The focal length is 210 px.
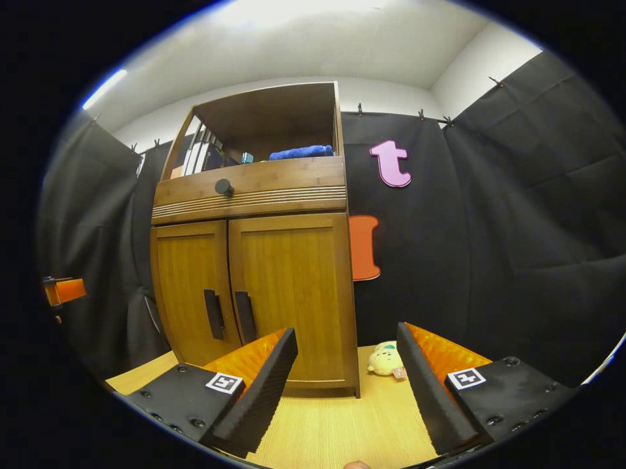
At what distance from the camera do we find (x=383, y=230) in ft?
3.18

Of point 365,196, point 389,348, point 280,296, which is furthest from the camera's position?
point 365,196

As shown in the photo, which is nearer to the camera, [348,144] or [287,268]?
[287,268]

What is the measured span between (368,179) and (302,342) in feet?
2.90

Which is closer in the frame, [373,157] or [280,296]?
[280,296]

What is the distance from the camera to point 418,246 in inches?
36.81

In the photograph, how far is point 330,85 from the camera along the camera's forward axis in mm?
607

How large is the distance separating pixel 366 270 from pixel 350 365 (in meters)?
0.58

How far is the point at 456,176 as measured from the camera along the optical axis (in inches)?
37.50

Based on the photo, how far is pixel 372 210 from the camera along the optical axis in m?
0.98

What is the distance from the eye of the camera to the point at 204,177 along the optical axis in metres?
0.51

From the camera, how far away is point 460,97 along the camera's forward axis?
1.29 metres

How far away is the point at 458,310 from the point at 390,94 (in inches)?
97.22

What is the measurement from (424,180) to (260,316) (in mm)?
1047

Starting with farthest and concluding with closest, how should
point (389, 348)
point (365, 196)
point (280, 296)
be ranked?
point (365, 196)
point (389, 348)
point (280, 296)

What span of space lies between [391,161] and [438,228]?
474 millimetres

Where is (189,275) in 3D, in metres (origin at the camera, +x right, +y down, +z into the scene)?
(-0.334, 0.120, 0.478)

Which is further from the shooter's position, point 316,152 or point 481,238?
point 481,238

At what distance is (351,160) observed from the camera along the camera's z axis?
1.02 metres

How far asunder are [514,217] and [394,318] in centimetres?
80.9

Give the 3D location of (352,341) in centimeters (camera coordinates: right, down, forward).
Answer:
(8.6, 29.1, 43.5)

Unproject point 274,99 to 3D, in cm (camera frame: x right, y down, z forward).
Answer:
(-18.0, -62.0, 67.4)

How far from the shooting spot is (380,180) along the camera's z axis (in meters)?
0.99
